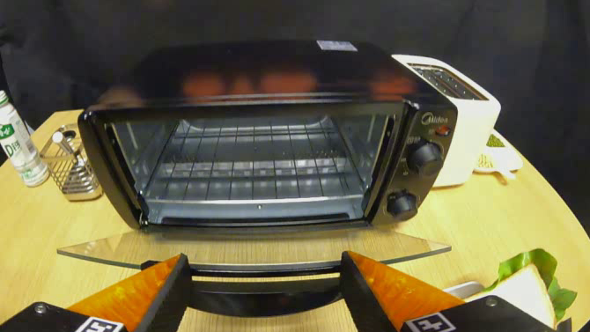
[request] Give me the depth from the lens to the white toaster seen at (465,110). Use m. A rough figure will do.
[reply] 0.31 m
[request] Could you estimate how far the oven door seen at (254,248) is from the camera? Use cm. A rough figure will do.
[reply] 31 cm
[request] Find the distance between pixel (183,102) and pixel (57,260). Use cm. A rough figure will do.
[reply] 29 cm
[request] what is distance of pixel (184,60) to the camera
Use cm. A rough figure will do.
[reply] 28 cm
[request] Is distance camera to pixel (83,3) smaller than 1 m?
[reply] Yes
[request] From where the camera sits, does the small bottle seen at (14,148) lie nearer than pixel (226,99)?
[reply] No
